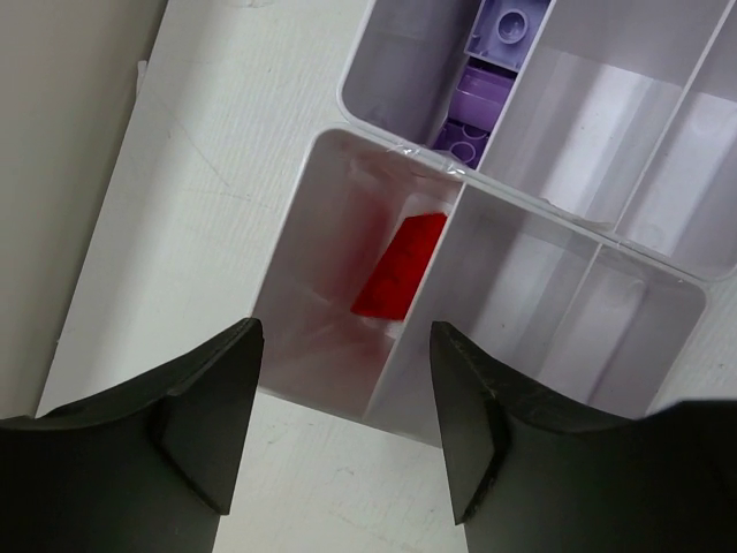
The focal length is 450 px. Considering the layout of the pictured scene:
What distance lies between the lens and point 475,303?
0.854 feet

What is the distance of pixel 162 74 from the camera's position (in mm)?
322

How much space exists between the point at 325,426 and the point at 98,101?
284mm

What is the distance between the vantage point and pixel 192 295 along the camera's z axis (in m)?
0.323

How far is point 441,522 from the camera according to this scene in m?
0.276

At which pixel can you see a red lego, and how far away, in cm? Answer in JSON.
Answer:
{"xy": [402, 265], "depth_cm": 25.6}

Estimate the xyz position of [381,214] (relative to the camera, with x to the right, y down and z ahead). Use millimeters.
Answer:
(12, -35, 240)

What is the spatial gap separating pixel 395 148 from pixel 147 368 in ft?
0.921

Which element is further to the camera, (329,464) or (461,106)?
(329,464)

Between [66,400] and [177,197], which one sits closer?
[177,197]

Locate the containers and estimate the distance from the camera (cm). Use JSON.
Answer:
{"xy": [288, 248], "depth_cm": 15.7}

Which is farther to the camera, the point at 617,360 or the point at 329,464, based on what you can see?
the point at 329,464

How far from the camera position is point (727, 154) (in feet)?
0.723

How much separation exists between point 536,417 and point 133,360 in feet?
1.121

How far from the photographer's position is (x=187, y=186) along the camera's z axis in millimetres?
320

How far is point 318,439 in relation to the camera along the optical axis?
299 mm

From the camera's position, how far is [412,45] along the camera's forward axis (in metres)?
0.176

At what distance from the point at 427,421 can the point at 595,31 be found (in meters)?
0.195

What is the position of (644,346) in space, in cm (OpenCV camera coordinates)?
(13.6, 3.1, 21.4)
